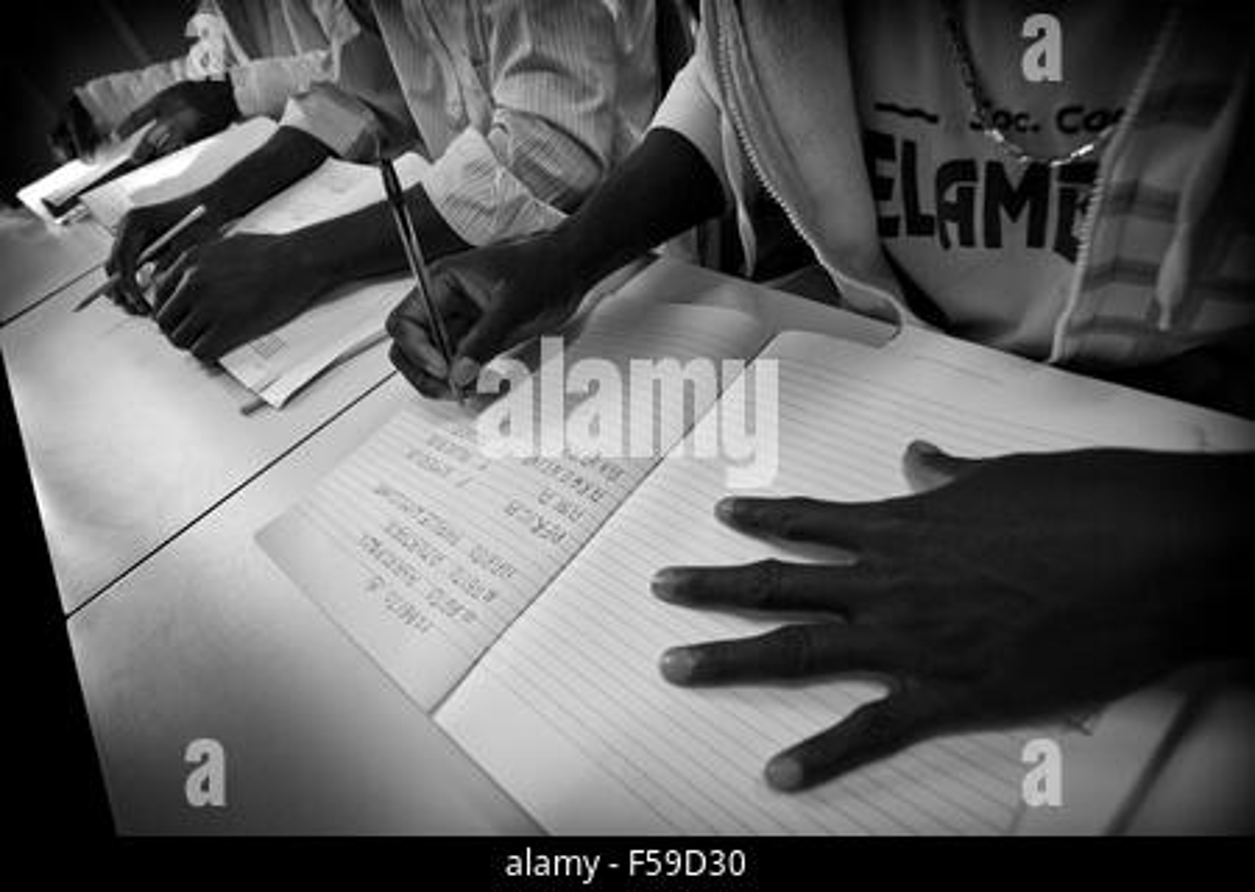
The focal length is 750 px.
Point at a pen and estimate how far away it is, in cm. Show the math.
Position in the image: (416, 266)
Edge pixels: (383, 160), (461, 402)
Size in pixels = √((461 - 383)² + (402 - 160)²) = 254 px
Physical size ≈ 12.5 cm
Distance = focal length · physical size / size in pixels = 750 · 12.5 / 254 = 36.9 cm
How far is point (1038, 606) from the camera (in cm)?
25.1
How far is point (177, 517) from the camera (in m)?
0.383
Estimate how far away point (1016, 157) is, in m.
0.337
